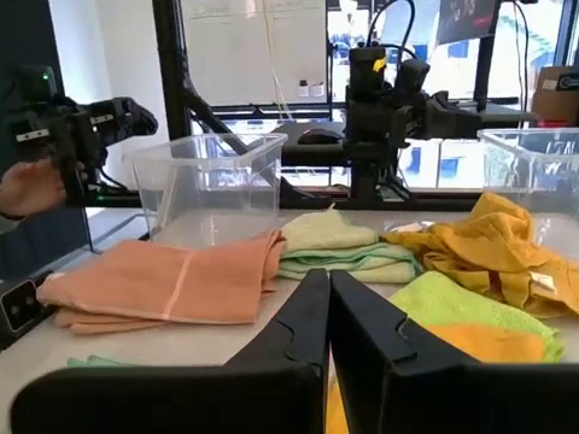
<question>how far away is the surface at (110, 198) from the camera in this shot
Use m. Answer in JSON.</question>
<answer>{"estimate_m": 0.832}</answer>
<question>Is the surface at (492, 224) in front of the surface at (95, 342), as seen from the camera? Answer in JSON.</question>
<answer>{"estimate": false}</answer>
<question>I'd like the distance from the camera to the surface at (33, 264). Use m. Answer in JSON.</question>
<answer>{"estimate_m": 2.387}</answer>
